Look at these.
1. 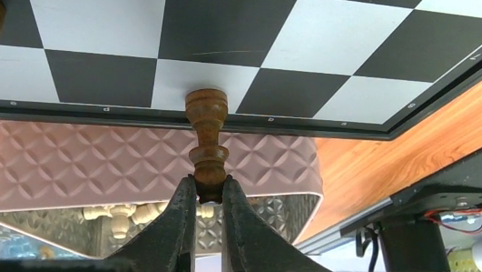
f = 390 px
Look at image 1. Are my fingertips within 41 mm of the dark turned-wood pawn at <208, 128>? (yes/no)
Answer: Yes.
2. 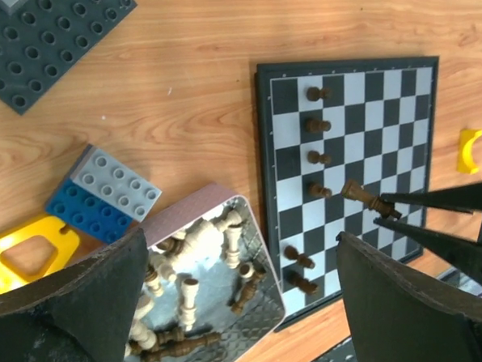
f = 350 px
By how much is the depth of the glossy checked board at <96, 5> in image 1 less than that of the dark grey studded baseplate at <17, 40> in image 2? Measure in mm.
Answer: 140
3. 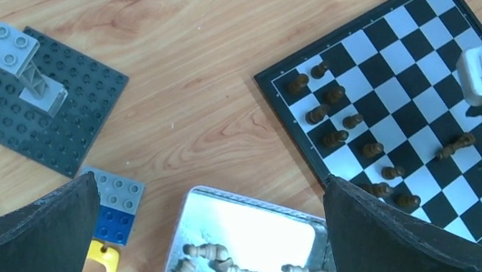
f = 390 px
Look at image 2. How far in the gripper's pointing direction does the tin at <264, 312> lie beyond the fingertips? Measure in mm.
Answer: 75
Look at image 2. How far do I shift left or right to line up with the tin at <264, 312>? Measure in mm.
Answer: right 25
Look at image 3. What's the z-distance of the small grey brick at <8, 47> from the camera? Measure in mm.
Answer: 293
